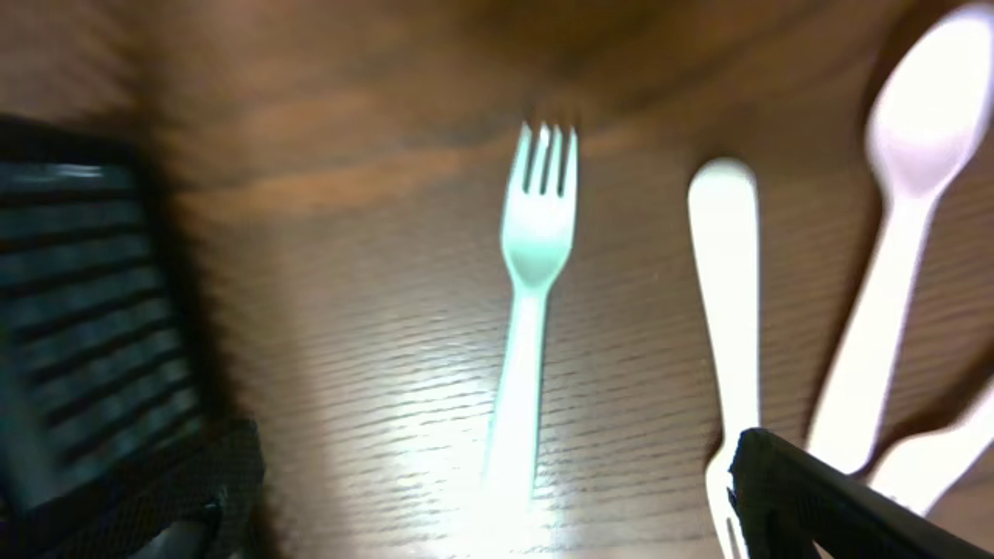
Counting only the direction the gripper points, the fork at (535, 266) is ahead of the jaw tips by 4.1 in.
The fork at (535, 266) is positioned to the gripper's right.
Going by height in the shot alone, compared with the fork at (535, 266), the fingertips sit lower.
